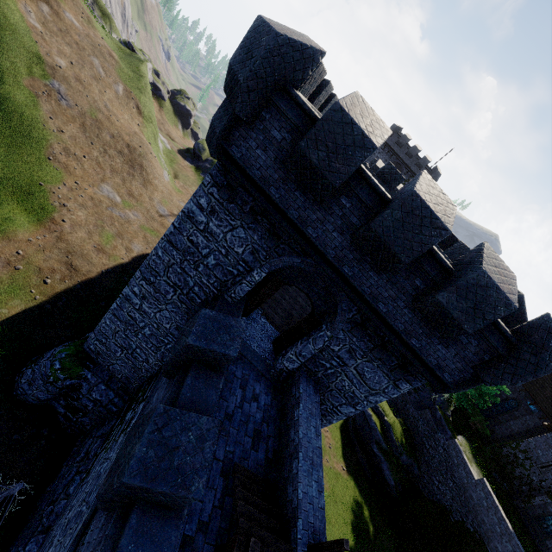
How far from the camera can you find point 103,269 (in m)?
19.4

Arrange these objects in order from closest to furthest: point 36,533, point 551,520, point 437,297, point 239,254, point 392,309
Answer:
point 437,297
point 392,309
point 239,254
point 36,533
point 551,520

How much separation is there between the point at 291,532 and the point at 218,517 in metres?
1.82

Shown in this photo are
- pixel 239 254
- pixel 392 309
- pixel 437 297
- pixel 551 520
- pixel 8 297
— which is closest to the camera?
pixel 437 297

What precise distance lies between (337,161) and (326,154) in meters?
0.30

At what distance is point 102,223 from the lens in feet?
71.3

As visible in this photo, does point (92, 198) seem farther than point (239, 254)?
Yes

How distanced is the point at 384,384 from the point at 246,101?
9550 mm

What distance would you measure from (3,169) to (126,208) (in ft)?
26.1

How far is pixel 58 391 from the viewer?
13133 mm

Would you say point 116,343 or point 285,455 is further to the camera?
point 116,343

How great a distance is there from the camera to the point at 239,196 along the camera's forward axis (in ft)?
27.5

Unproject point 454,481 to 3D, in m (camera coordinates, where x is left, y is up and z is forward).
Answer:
(-15.20, -17.55, 23.55)

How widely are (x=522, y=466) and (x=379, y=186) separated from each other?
3187 cm

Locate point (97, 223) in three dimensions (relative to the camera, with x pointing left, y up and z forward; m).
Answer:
(13.85, 4.04, 21.36)

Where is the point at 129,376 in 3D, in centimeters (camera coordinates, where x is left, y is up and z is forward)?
(712, -489, 1345)

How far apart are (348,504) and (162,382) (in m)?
21.6

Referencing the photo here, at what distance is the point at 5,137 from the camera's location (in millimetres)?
19969

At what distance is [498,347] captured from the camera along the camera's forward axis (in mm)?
7426

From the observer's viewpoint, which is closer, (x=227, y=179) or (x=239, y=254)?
(x=227, y=179)

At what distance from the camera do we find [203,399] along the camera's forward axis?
6.84 metres

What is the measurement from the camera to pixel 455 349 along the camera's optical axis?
787 cm

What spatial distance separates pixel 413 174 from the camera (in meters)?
47.5
